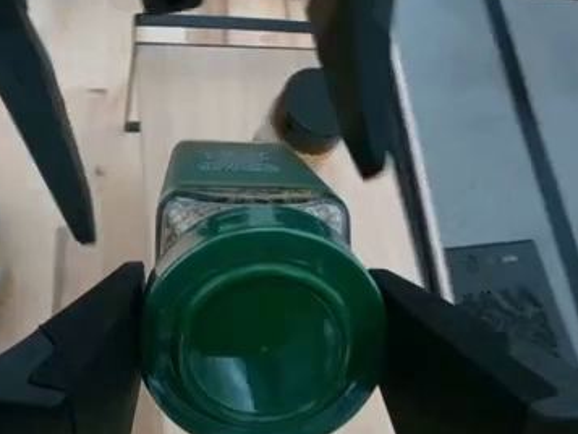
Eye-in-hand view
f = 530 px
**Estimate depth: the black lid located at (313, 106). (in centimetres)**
about 29.2 cm

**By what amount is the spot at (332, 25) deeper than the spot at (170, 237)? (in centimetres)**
about 5.0 cm

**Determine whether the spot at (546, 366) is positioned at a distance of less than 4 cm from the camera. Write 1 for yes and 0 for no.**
0

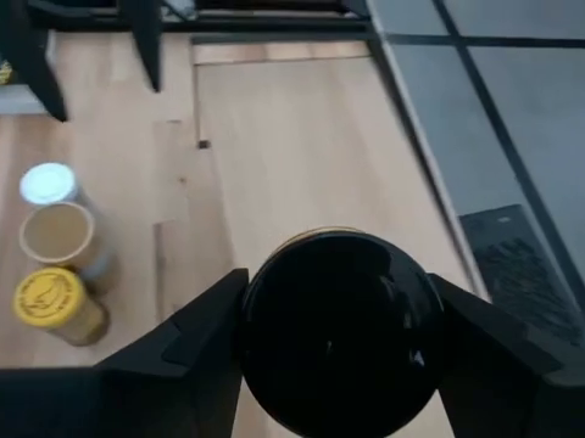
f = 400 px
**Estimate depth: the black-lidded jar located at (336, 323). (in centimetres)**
about 8.2 cm

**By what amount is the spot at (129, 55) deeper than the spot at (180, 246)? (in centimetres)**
about 11.8 cm

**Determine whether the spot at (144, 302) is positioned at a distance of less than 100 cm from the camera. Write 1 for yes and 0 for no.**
1

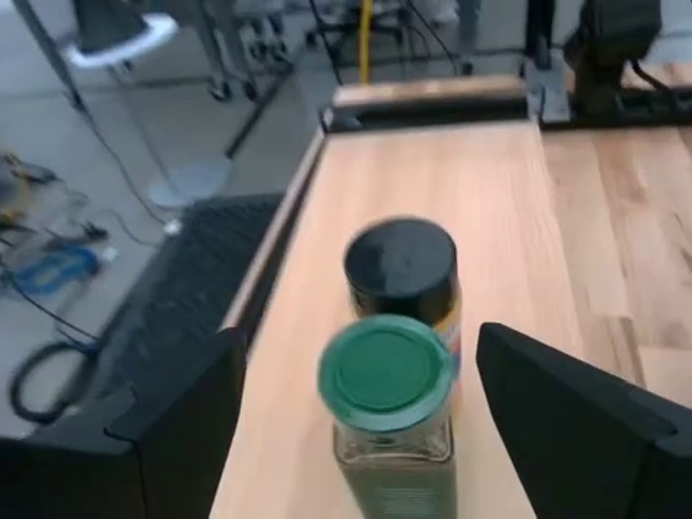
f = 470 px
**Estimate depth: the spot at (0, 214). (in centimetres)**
about 222.3 cm

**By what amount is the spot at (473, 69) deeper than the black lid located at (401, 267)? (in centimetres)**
about 220.7 cm

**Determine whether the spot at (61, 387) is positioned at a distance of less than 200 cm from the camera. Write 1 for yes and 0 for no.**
1

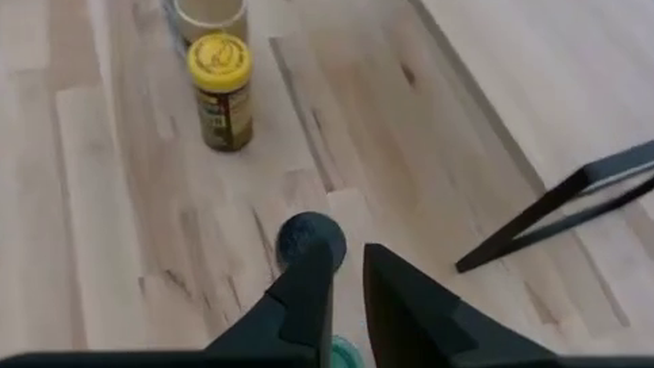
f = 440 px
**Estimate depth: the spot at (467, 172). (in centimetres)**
about 44.3 cm

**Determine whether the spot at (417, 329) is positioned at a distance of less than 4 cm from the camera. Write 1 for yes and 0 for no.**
0

